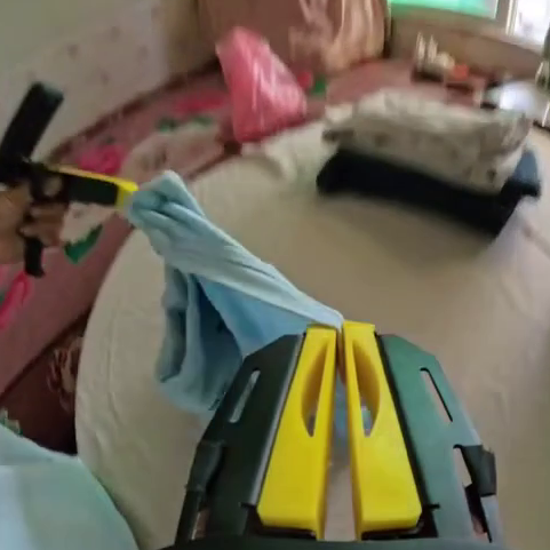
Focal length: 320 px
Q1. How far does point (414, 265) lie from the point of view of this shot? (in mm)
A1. It's about 489 mm away.

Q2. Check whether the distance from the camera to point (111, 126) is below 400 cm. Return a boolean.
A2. True

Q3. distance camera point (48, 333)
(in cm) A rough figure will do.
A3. About 76 cm.

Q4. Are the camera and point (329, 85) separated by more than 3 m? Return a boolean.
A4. False

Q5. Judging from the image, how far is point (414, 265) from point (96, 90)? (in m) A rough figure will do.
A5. Somewhere around 2.23 m.

